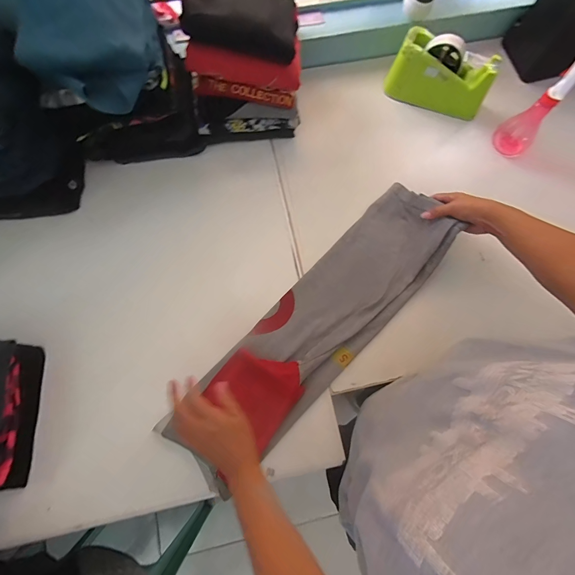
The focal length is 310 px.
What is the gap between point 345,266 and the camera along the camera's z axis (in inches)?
23.17

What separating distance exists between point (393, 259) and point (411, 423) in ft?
1.04

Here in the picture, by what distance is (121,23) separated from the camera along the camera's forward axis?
0.43 meters

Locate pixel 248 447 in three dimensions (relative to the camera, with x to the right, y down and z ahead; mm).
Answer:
(-52, 211, 407)

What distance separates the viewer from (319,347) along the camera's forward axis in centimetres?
53.4

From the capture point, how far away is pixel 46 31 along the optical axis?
1.348 ft

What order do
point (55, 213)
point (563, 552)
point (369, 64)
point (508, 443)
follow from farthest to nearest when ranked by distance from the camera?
point (369, 64) → point (55, 213) → point (508, 443) → point (563, 552)

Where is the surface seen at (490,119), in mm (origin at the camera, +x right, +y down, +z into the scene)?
(450, -374, 684)

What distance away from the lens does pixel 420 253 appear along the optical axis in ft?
1.86

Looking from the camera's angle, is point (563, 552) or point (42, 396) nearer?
point (563, 552)

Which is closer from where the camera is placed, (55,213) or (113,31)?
(113,31)

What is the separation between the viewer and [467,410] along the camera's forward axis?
0.939ft

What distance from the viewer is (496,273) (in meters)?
0.58

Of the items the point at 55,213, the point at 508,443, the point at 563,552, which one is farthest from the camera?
the point at 55,213

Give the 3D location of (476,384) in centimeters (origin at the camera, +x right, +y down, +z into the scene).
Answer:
(18.4, 9.5, 29.9)

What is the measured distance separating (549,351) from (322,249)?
37.6cm

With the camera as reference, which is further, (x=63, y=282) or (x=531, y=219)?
(x=63, y=282)

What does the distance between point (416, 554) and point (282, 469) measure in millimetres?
328

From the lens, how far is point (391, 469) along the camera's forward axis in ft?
0.99

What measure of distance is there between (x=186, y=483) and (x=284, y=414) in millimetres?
207

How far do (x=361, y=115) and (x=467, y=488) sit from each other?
2.353 ft

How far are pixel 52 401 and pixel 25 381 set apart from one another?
2.19 inches

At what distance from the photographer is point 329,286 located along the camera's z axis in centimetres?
57.7
